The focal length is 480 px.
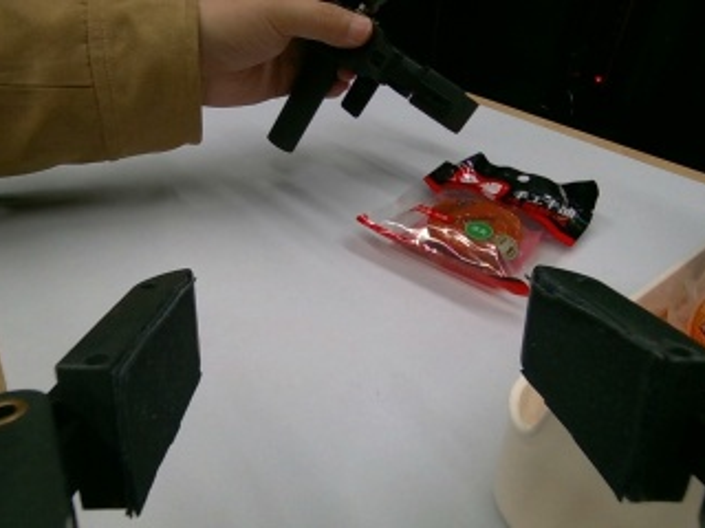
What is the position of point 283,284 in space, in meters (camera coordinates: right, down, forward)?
(-0.042, 0.012, 0.284)

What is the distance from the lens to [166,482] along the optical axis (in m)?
0.183

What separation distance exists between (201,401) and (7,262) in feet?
0.578

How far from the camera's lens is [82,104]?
287mm

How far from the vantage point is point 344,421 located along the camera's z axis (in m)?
0.212

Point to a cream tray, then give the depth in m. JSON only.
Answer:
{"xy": [569, 487], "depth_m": 0.139}

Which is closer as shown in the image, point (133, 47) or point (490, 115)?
point (133, 47)

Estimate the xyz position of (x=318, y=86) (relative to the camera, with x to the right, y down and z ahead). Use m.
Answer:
(-0.025, -0.129, 0.347)

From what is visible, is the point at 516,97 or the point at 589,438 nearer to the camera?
the point at 589,438

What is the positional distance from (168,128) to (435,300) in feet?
0.686

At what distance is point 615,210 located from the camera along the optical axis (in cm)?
37.7

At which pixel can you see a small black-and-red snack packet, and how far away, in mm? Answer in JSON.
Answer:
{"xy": [487, 227], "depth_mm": 305}

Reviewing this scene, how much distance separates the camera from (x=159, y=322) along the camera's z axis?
7.6cm

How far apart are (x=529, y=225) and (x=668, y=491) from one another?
10.77 inches

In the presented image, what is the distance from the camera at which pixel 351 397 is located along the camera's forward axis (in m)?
0.223

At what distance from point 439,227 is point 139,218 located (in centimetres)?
20.8

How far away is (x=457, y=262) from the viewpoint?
0.288 meters

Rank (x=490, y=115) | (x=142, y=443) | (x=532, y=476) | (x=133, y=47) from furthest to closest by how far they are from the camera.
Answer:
(x=490, y=115)
(x=133, y=47)
(x=532, y=476)
(x=142, y=443)

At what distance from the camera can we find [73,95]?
0.928 feet
